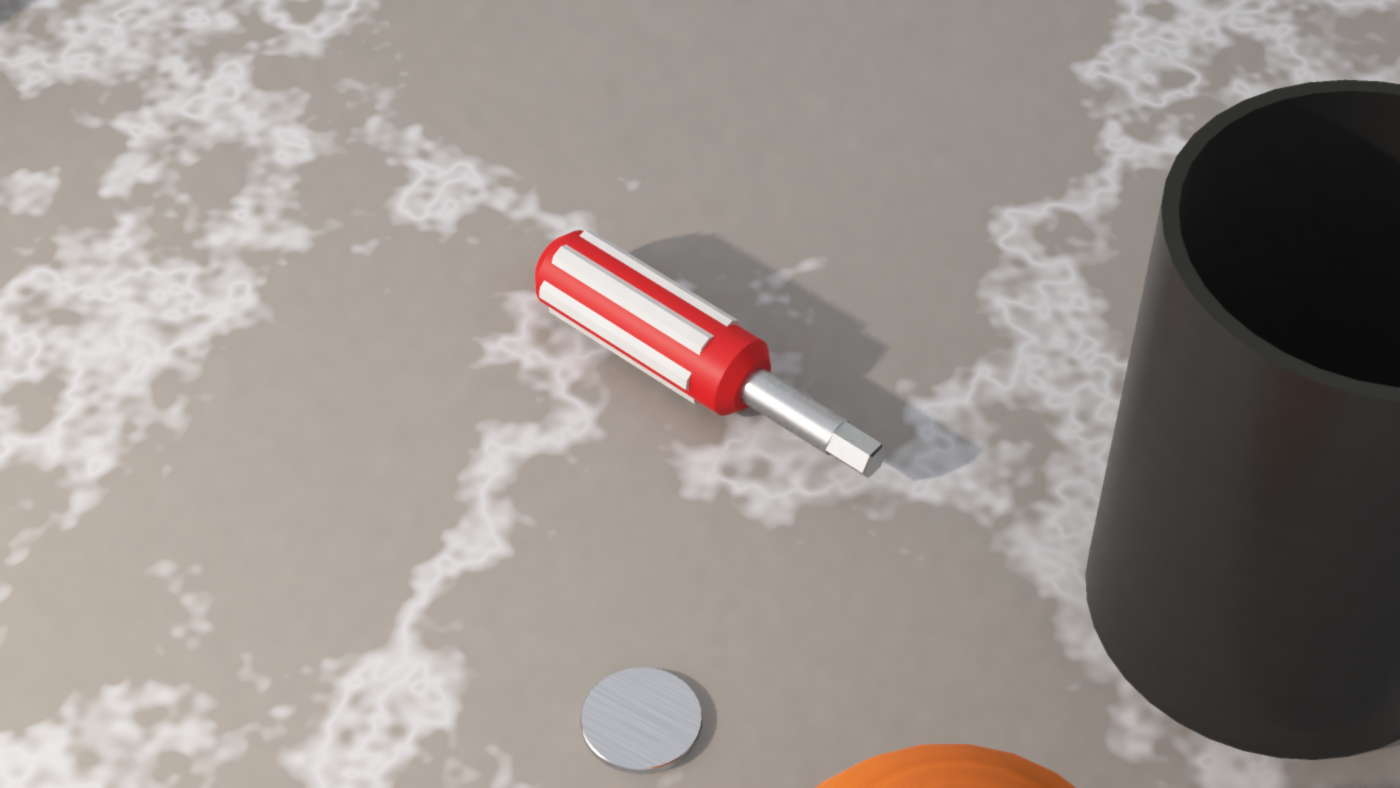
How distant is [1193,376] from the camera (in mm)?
426

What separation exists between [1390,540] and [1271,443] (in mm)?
29

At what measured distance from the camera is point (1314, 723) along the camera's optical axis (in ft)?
1.546

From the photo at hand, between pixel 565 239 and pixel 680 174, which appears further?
pixel 680 174

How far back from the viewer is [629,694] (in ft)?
1.597

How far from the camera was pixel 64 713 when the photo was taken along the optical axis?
48.5 centimetres

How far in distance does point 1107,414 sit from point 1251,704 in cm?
8.8

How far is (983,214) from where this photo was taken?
57.8 cm

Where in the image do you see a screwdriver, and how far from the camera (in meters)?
[685,342], 0.526 meters

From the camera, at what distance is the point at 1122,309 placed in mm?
558

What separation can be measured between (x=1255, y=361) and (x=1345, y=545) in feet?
0.140

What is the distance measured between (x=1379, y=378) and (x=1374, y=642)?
2.77 inches

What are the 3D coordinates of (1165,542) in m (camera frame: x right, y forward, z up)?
(0.085, 0.457, -0.027)

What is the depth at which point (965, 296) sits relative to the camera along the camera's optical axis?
56.1 cm

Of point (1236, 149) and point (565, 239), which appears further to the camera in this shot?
point (565, 239)

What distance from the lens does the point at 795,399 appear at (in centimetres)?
52.1

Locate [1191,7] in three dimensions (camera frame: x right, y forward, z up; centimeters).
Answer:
(12.4, 62.7, 9.7)

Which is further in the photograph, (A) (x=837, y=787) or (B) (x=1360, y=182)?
(B) (x=1360, y=182)
